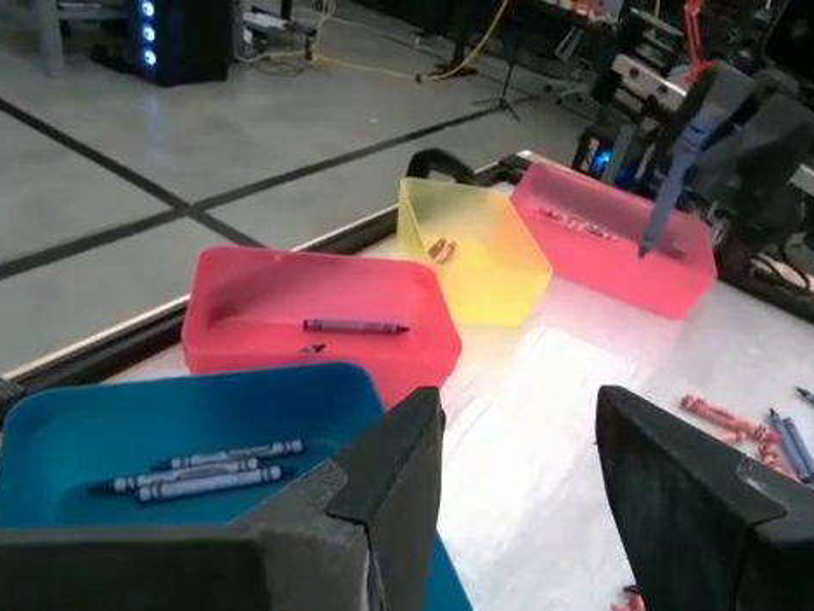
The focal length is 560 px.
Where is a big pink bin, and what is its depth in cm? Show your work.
Pixel: (660, 282)
Endpoints: (515, 205), (713, 279)
Size in the image = sqrt((713 - 515)^2 + (279 - 205)^2) = 211 px
True size ≈ 23.8 cm
Distance from the camera = focal length * true size / size in the image = 560 * 23.8 / 211 = 63.2 cm
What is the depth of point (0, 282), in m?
1.352
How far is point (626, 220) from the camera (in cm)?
79.0
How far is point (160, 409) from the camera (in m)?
0.315
